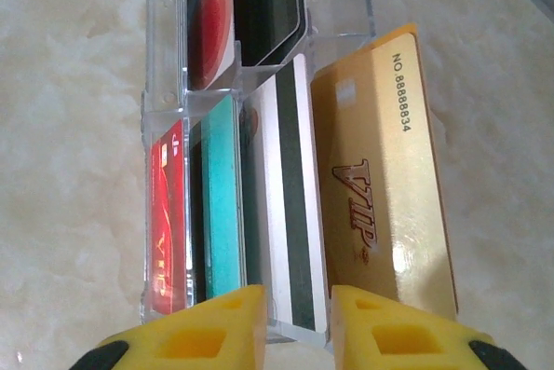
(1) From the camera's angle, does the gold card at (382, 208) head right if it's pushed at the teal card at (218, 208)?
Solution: no
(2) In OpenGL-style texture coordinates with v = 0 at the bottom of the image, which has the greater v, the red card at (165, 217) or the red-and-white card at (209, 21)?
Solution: the red-and-white card
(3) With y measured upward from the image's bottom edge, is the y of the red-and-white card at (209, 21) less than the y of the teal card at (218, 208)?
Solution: no
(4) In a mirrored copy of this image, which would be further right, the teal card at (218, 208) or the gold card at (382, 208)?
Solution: the teal card
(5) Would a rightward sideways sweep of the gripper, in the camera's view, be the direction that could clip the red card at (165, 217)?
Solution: no
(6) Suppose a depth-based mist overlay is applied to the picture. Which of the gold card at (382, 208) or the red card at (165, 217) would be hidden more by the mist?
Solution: the red card
